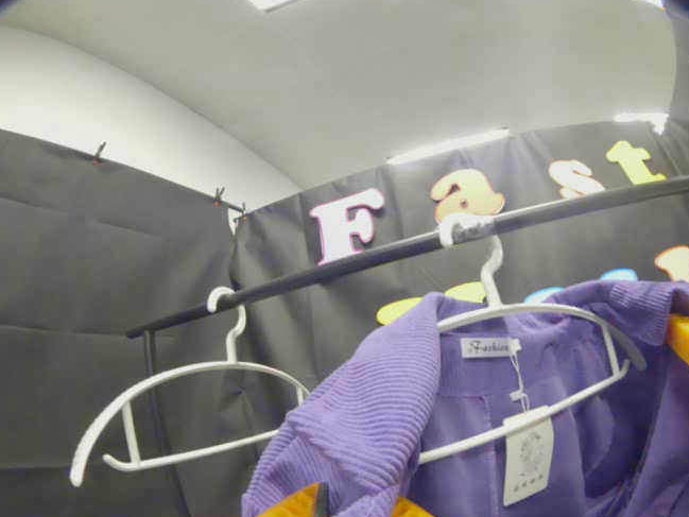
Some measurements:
Q1. Give me the depth of pixel (140,230).
1: 449 millimetres 2: 945 millimetres 3: 4190 millimetres 4: 1990 millimetres
A1. 2

Q2. From the camera's point of view, which is nearer: pixel (44,364) or pixel (103,282)?
1: pixel (103,282) 2: pixel (44,364)
A2. 2

Q3. please estimate depth for pixel (161,104)
1: 2861 millimetres 2: 1524 millimetres
A3. 2

Q4. Is it pixel (158,497) or pixel (609,259) that's closer to the camera?
1: pixel (609,259) 2: pixel (158,497)
A4. 2

Q5. Where along the depth axis is pixel (288,347), counting from the camera?
1: 549 millimetres 2: 1793 millimetres 3: 992 millimetres
A5. 3

Q6. What distance is there between pixel (158,497) and pixel (161,104)?
1: 6599 millimetres 2: 3643 millimetres 3: 1110 millimetres 4: 2011 millimetres
A6. 4

Q7. What is the direct line distance between pixel (140,230) and pixel (44,364)?
1: 567 millimetres 2: 307 millimetres 3: 1048 millimetres 4: 1938 millimetres
A7. 1

